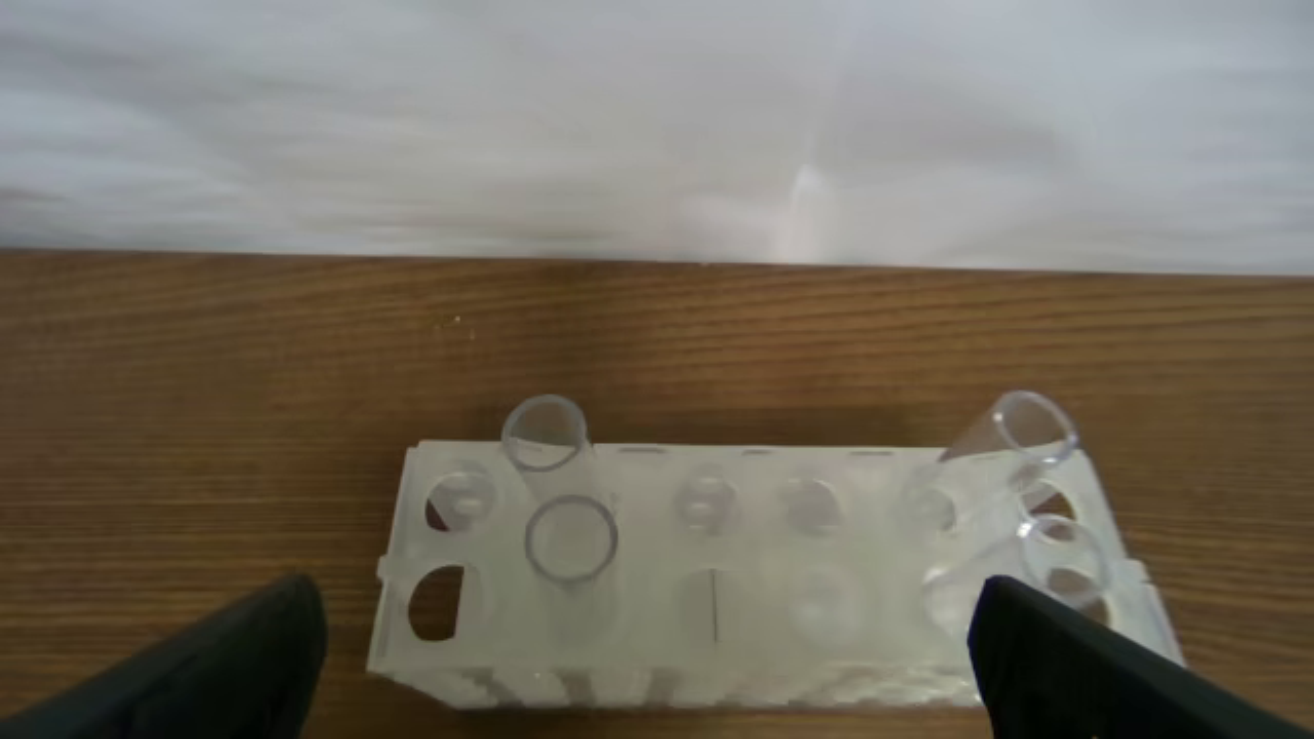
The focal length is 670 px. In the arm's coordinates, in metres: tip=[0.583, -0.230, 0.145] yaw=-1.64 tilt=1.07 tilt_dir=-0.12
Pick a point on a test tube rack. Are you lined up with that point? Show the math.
Test tube rack: pixel (713, 639)
Going straight down, the gripper lands at: (630, 687)
Error right in the image ≈ 0.018 m
Error up in the image ≈ 0.010 m
Image right, in the arm's axes = (cos(yaw), sin(yaw)) = (cos(-1.64), sin(-1.64)) = (-0.069, -0.998)
Image up, in the arm's axes = (-sin(yaw), cos(yaw)) = (0.998, -0.069)
Move = error right × image right + error up × image up = 0.018 × (-0.069, -0.998) + 0.010 × (0.998, -0.069) = (0.009, -0.019) m
Target = tip + move = (0.583, -0.230) + (0.009, -0.019) = (0.592, -0.249) m
Distance to move = √(0.009² + (-0.019)²) = 0.021 m
Lined up (within 0.02 m)? 0.021 ≥ 0.02, so no
